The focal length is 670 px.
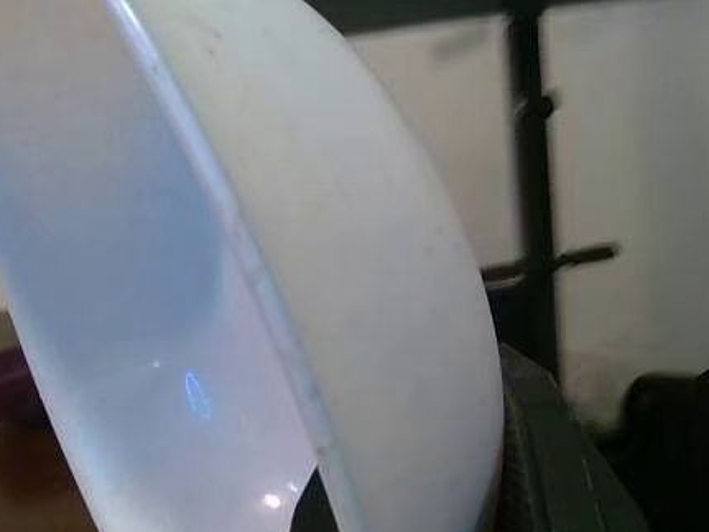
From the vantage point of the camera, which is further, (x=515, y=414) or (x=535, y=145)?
(x=535, y=145)

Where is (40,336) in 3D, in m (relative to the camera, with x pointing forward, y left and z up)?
(0.182, 0.085, -0.019)

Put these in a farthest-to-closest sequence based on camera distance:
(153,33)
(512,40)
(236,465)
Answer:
(512,40) → (236,465) → (153,33)

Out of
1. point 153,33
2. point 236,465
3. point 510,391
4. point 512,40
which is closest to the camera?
point 153,33

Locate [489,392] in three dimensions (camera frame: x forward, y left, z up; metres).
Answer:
(0.074, -0.015, -0.014)

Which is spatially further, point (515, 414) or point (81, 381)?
point (81, 381)

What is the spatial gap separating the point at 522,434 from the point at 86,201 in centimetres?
13.3

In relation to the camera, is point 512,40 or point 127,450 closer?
point 127,450

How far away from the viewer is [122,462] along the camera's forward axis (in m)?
0.183

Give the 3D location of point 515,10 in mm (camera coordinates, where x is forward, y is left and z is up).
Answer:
(956, -231, 365)

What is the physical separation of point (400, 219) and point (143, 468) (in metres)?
0.142

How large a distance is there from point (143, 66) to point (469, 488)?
0.169 feet

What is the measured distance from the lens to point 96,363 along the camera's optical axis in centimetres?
18.7

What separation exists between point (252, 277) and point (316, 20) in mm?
42

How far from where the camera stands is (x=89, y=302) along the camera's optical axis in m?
0.182

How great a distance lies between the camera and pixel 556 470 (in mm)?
71

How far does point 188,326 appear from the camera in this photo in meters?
0.186

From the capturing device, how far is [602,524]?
0.067 meters

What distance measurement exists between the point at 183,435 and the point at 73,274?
0.171 feet

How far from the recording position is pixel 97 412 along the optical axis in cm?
18.7

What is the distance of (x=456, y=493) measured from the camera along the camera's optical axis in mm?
67

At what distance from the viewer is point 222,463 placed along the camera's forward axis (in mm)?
177

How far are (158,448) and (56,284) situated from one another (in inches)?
2.04
